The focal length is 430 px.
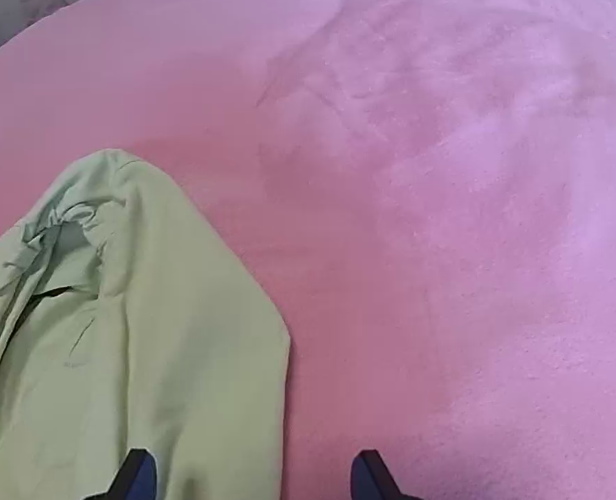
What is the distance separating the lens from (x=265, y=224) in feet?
0.69

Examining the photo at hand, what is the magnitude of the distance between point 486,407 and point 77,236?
0.21 metres

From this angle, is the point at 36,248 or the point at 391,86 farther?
the point at 391,86

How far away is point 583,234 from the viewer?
173 mm

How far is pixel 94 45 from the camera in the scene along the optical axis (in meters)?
0.48

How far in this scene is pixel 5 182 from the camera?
0.33 m

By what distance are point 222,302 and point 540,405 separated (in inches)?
5.17

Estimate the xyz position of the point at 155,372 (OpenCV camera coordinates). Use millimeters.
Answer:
(-57, 45, 147)

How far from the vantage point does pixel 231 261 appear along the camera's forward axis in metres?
0.18

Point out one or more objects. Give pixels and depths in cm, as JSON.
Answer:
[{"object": "pink cover", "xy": [528, 217], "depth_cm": 18.4}]

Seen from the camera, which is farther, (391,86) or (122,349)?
(391,86)

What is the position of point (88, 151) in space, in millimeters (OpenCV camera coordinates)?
(-171, -88, 304)

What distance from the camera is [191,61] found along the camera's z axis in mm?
355

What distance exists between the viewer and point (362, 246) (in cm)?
19.1

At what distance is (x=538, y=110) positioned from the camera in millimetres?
227

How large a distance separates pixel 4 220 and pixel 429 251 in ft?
1.04

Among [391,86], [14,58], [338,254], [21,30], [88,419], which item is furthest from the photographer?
[21,30]

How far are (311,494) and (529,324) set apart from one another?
10.9 cm
